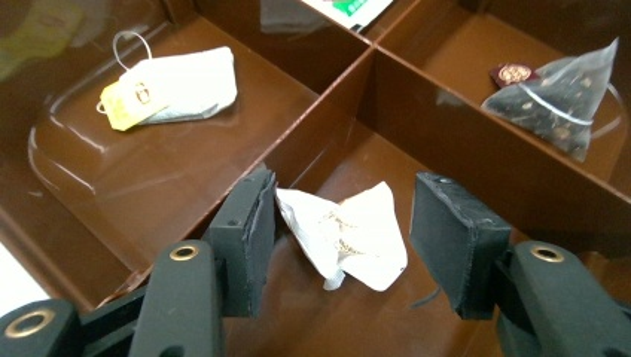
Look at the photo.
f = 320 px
The yellow tag at pixel (133, 103) — how wide is it in reality? Round it. Spell it out. one inch
